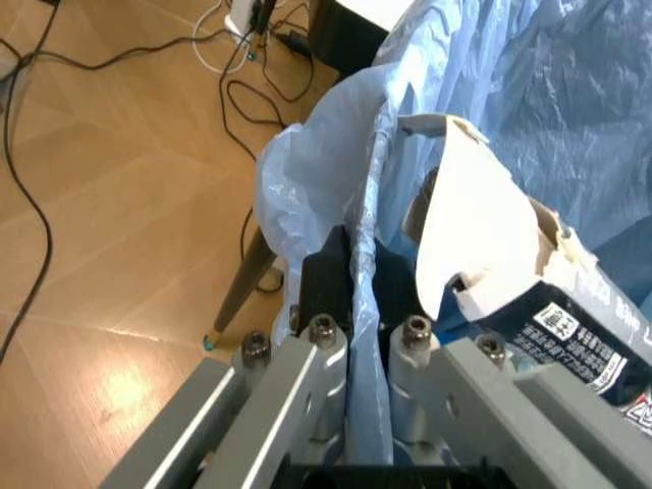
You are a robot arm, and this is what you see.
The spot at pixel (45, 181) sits 788 millimetres from the camera.
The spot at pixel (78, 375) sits 704 millimetres from the camera.
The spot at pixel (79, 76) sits 896 millimetres from the camera.
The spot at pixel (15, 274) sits 712 millimetres from the camera.
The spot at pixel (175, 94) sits 1002 millimetres from the camera.
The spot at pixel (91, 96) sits 894 millimetres from the camera.
